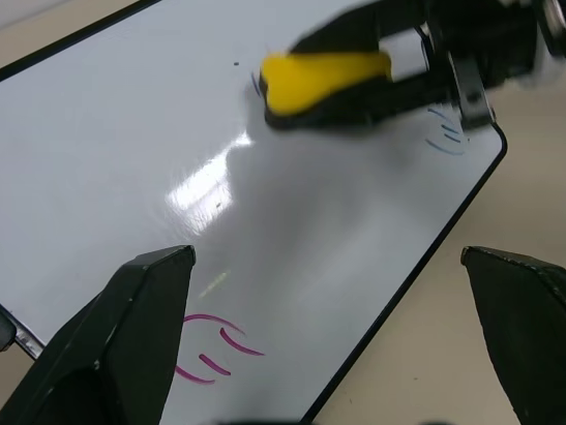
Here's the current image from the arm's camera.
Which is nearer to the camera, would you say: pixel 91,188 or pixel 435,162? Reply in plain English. Pixel 91,188 is the nearer one.
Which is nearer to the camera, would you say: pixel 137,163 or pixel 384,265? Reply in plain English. Pixel 137,163 is the nearer one.
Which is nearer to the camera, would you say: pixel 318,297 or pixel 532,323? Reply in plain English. Pixel 532,323 is the nearer one.
